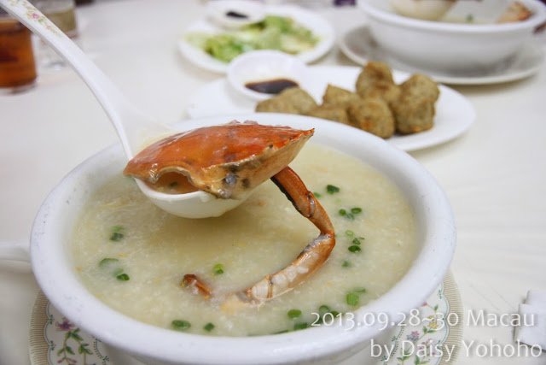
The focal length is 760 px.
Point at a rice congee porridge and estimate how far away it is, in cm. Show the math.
Position in the image: (246, 249)
Endpoints: (77, 267), (415, 233)
Apparent span = sqrt((415 - 77)^2 + (267 - 233)^2) = 340 px
Physical span ≈ 19.3 cm
Distance from the camera = focal length * physical span / apparent span = 760 * 19.3 / 340 = 43.1 cm
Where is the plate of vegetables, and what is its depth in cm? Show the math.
Position in the image: (258, 36)
Endpoints: (178, 46), (332, 29)
Apparent span = sqrt((332 - 178)^2 + (46 - 29)^2) = 155 px
Physical span ≈ 15.5 cm
Distance from the camera = focal length * physical span / apparent span = 760 * 15.5 / 155 = 76.0 cm
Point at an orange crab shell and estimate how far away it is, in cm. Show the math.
Position in the image: (221, 156)
Endpoints: (125, 167), (311, 135)
Apparent span = sqrt((311 - 125)^2 + (167 - 135)^2) = 189 px
Physical span ≈ 9.8 cm
Distance from the camera = focal length * physical span / apparent span = 760 * 9.8 / 189 = 39.4 cm
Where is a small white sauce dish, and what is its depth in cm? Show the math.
Position in the image: (264, 71)
Endpoints: (227, 75), (306, 67)
Apparent span = sqrt((306 - 227)^2 + (75 - 67)^2) = 79 px
Physical span ≈ 7.2 cm
Distance from the camera = focal length * physical span / apparent span = 760 * 7.2 / 79 = 69.3 cm
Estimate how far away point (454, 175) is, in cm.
55.7
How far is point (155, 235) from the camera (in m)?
0.44
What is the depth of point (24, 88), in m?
0.66
